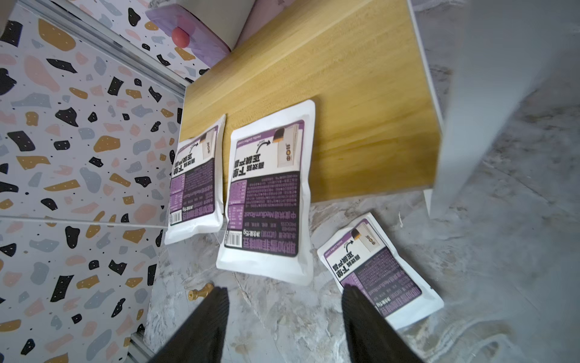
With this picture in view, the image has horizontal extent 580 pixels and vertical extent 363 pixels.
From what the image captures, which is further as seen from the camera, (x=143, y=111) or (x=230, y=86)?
(x=143, y=111)

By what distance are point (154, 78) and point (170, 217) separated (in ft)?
2.046

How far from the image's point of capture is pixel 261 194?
0.163m

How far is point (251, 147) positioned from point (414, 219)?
208mm

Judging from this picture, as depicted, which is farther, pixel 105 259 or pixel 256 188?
pixel 105 259

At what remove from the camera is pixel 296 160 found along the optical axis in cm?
15.0

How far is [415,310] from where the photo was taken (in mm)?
217

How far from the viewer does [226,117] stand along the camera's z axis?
0.230m

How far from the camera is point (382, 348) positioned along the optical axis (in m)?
0.060

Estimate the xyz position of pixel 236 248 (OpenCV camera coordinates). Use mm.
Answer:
(-41, 53, 169)

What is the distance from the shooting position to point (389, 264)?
0.770 ft

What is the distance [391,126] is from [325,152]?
4.5 centimetres

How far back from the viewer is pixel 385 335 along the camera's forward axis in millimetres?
64

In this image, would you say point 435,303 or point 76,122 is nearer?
point 435,303

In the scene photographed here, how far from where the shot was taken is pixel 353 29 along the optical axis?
0.493ft

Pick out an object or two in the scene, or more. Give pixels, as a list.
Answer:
- small brass knob [201,293]

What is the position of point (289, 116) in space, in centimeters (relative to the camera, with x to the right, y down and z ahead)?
(0.3, -4.8, 16.6)

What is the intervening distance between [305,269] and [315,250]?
188mm
